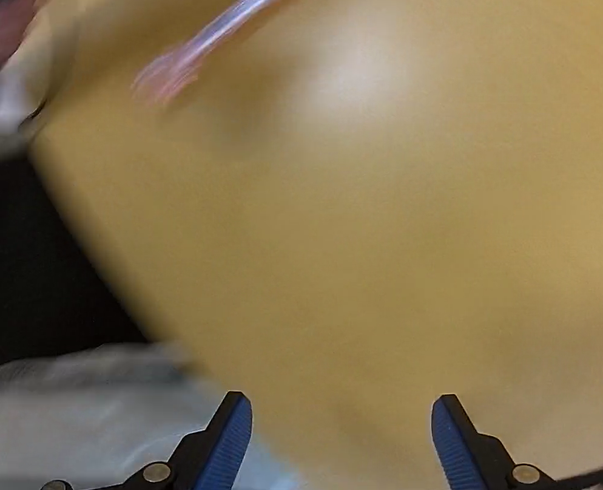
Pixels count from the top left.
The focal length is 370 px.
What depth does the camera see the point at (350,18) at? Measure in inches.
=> 5.4 in.
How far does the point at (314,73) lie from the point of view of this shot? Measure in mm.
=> 147 mm.
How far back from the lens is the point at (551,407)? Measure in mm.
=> 120 mm.
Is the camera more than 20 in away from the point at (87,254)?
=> No.
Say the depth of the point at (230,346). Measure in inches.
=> 7.2 in.
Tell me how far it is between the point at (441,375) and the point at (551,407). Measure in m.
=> 0.054 m.
